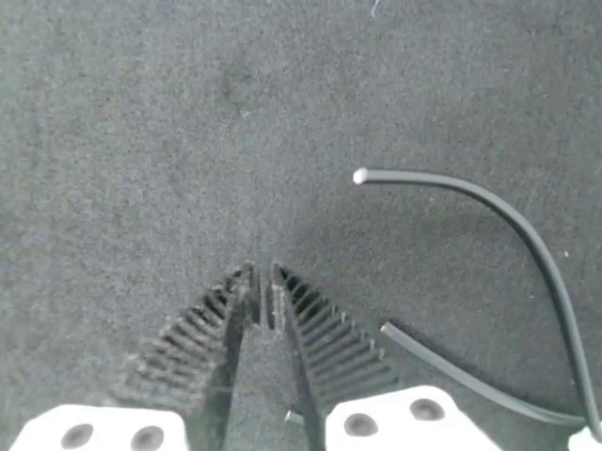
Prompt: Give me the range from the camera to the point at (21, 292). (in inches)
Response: 5.8

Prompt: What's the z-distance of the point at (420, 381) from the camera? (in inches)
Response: 5.9

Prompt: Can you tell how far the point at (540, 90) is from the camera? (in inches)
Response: 5.4

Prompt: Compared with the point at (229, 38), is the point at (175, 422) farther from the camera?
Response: nope

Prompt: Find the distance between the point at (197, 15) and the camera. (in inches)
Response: 5.3

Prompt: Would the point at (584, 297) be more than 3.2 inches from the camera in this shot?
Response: yep

